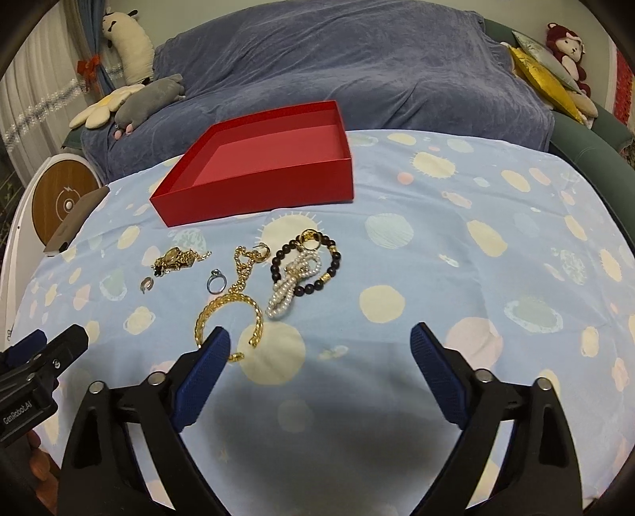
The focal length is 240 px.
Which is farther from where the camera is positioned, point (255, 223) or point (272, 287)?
point (255, 223)

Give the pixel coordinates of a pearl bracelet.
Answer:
[290, 286]

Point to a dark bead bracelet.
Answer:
(319,284)

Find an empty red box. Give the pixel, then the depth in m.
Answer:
(258,199), 0.250 m

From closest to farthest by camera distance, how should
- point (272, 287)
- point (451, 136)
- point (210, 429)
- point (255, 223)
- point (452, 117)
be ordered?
point (210, 429) → point (272, 287) → point (255, 223) → point (451, 136) → point (452, 117)

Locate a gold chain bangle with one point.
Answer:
(230,314)

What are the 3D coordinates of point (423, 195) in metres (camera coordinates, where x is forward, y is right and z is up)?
(0.250, 0.119, 0.070)

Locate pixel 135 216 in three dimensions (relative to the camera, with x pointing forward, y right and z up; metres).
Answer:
(0.308, -0.293, 0.066)

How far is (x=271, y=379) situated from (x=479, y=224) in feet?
0.791

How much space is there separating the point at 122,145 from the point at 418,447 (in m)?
1.378

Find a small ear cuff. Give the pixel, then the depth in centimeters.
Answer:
(147,284), 21.8 centimeters

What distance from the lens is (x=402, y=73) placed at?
72.9 cm

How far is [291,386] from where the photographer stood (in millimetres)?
146

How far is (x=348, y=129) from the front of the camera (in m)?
0.733

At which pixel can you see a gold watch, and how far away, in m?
[177, 258], 0.227 m

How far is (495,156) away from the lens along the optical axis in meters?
0.304

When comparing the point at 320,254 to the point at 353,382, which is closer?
the point at 353,382

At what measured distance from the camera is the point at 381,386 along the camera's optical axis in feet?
0.458

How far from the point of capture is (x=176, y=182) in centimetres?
29.6

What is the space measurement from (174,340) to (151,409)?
0.487 ft

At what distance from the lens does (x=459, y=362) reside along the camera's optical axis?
74 millimetres

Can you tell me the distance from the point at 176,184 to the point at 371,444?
1.206 feet

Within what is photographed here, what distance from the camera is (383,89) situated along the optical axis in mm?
658
